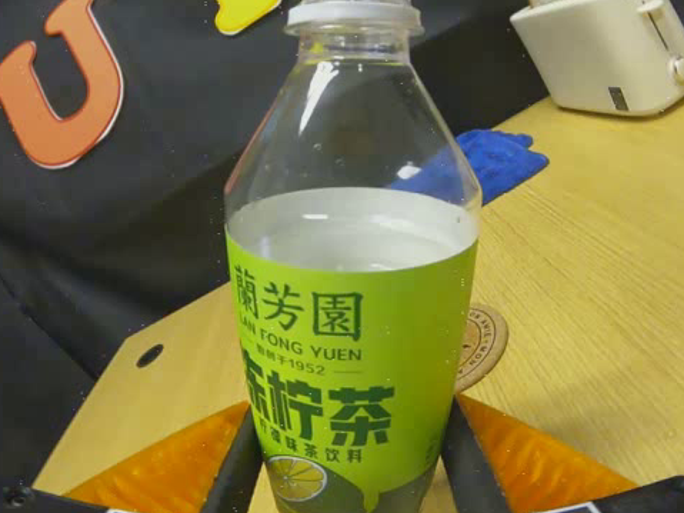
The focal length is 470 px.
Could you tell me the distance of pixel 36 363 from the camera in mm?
731

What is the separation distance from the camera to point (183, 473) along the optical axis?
0.324 ft

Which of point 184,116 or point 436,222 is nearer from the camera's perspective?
point 436,222

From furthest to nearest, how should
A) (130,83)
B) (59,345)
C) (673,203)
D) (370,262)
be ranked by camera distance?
1. (59,345)
2. (130,83)
3. (673,203)
4. (370,262)

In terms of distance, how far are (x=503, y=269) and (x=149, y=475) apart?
0.302m

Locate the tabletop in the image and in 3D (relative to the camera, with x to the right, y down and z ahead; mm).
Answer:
(647, 339), at (162, 53, 200)

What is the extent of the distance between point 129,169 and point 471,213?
0.665 meters

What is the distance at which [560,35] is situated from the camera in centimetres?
39.6

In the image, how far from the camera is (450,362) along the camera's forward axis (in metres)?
0.106

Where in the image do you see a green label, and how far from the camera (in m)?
(350, 269), 0.085 m

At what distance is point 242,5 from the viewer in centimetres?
51.0

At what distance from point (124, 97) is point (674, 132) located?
71.0 centimetres

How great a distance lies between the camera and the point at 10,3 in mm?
539

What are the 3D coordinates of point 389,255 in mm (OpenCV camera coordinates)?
(9, 0, 85)

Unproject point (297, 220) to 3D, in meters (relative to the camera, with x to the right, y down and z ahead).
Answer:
(-0.008, -0.008, 0.086)

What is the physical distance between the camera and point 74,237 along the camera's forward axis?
0.696 metres

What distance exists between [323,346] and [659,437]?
0.560 ft

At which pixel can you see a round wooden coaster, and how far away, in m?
(483,343), 0.276 m

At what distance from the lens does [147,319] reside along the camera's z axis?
0.781 m

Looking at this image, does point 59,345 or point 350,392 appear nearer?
point 350,392
